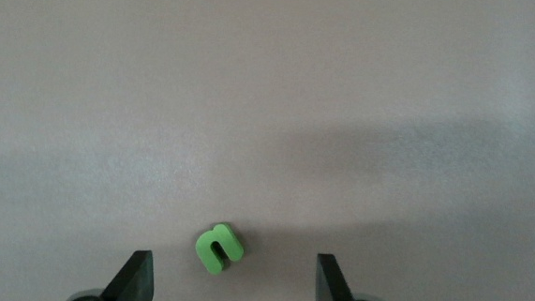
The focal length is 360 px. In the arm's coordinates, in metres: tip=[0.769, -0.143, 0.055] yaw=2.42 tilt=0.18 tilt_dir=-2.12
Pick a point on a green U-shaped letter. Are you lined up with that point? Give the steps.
Green U-shaped letter: pixel (220, 248)
Going straight down, the gripper lands at: (242, 253)
Gap right in the picture ≈ -0.014 m
Gap up in the picture ≈ 0.002 m
Picture right, in the arm's axes = (cos(yaw), sin(yaw)) = (cos(2.42), sin(2.42)) = (-0.751, 0.661)
Picture up, in the arm's axes = (-sin(yaw), cos(yaw)) = (-0.661, -0.751)
Move = gap right × picture right + gap up × picture up = -0.014 × (-0.751, 0.661) + 0.002 × (-0.661, -0.751) = (0.009, -0.011) m
Goal = tip + move = (0.769, -0.143) + (0.009, -0.011) = (0.778, -0.154) m
Length of the move = √(0.009² + (-0.011)²) = 0.014 m
Lined up (within 0.02 m)? 0.014 < 0.02, so yes
